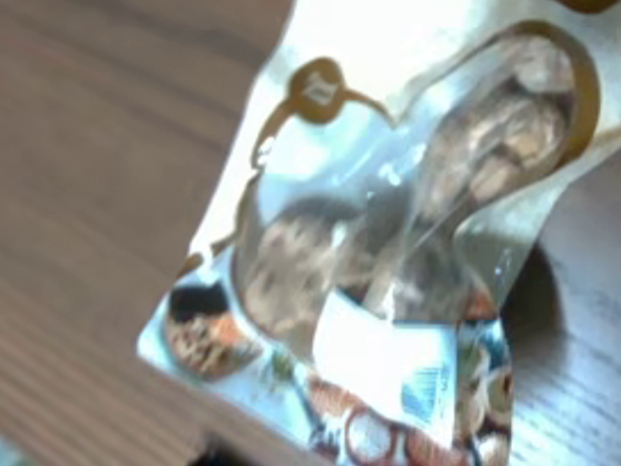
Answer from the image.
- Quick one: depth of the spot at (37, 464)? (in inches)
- 13.9 inches
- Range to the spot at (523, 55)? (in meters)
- 0.211 meters
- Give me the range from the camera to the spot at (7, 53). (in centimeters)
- 33.1 centimeters
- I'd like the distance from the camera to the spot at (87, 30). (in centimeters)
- 31.3 centimeters
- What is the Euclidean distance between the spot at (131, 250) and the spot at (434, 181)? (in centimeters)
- 14.8 centimeters
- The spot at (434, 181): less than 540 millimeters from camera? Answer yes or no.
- yes
